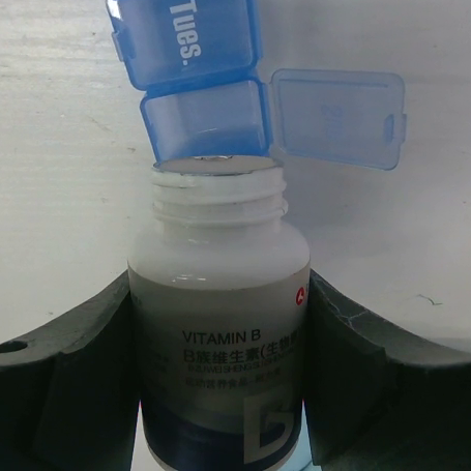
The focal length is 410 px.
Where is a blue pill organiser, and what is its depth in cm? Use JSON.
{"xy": [187, 28], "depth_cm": 10.9}
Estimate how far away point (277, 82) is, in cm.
11.8
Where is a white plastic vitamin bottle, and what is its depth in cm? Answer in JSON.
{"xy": [219, 269], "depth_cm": 9.3}
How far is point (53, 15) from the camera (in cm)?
12.6
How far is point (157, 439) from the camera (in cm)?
11.2
